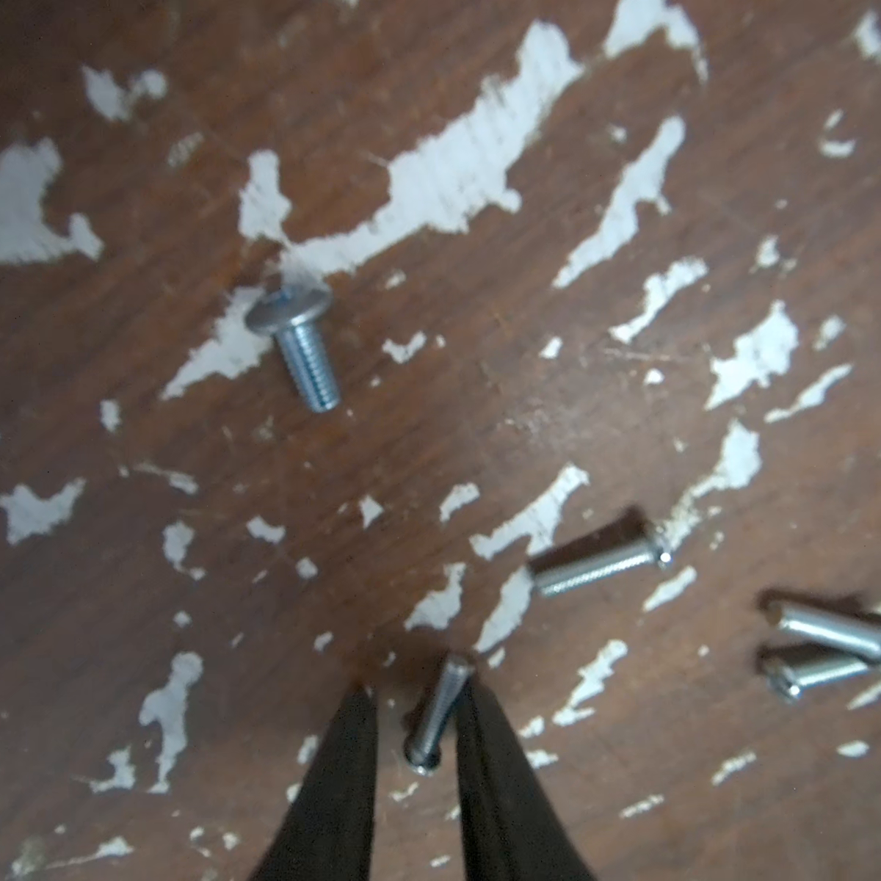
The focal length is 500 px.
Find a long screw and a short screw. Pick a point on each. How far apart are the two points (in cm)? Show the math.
Long screw: pixel (642, 552), depth: about 8.2 cm
Short screw: pixel (421, 744), depth: about 9.2 cm
Difference in the image plane: about 5.1 cm
Depth difference = 9.2 - 8.2 = 1.0 cm
Total distance = sqrt(difference in the image plane^2 + depth difference^2) = sqrt(5.1^2 + 1.0^2) = 5.2 cm
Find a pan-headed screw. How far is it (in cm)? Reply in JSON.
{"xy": [867, 637], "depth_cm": 9.0}
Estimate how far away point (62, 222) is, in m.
0.063
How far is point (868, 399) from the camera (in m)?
0.081
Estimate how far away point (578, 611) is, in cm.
9.1
